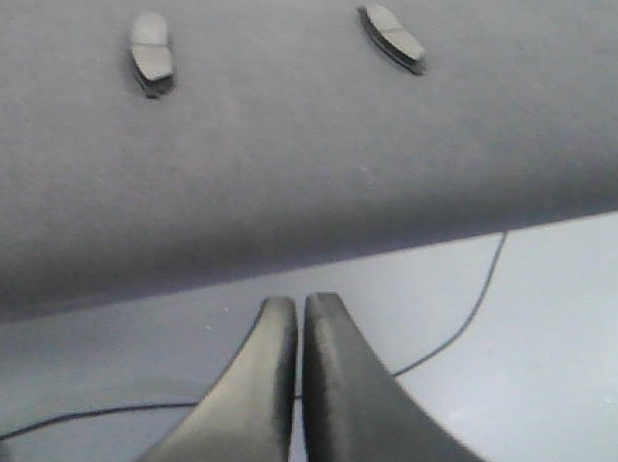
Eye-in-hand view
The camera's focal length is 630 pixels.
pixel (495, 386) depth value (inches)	52
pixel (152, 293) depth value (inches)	18
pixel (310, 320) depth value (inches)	4
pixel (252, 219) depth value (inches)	19
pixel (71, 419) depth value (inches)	45
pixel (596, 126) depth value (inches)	24
